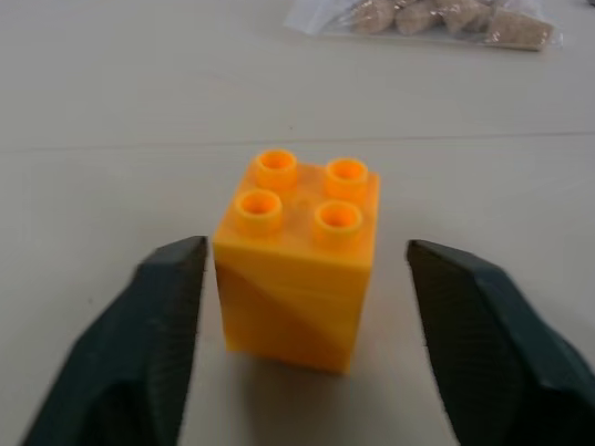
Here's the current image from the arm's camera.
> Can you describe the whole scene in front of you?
An orange-yellow toy block with four round hollow studs on top stands on a pale surface, between two dark gripper fingers. Behind it, a thin line runs across the surface, and a clear plastic bag holding brownish pieces lies near the top edge of the view.
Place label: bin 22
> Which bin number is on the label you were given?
Bin 22
> Range to the cube near (297, 270)?
The distance from the camera to the cube near (297, 270) is 9cm.
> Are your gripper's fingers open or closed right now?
They are open, with a clear gap between them.
> For this image, is the camera closer to the surface at (299, 186) or not, when compared with the surface at (70, 362)? Return a boolean.
false
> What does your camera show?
It shows an orange-yellow studded toy block on a light surface between two dark gripper fingers, with a clear bag of brown pieces behind it.
